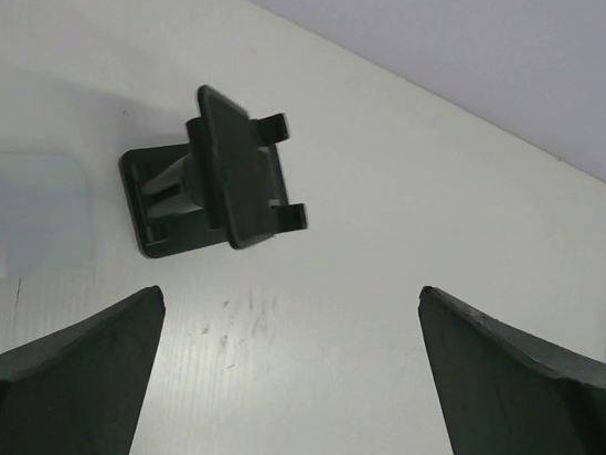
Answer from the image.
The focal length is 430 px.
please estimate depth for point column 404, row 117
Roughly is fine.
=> Its depth is about 42 centimetres.
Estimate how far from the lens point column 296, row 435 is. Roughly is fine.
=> Looks like 33 centimetres.
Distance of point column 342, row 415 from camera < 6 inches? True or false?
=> false
